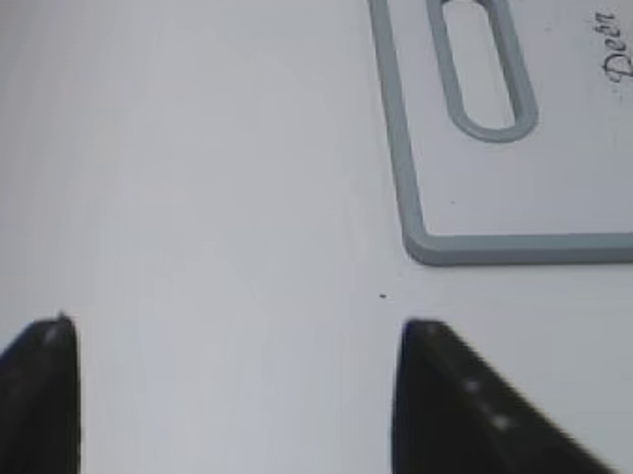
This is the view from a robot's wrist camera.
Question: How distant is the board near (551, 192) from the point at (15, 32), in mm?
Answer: 276 millimeters or so.

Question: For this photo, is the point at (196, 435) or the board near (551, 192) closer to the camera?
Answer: I'd say the point at (196, 435).

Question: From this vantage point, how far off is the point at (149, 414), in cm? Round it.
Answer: Depth: 36 centimeters.

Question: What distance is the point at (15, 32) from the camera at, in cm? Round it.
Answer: It's about 46 centimeters away.

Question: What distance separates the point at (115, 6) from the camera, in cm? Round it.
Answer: Estimated at 48 centimeters.

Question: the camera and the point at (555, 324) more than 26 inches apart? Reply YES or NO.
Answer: NO

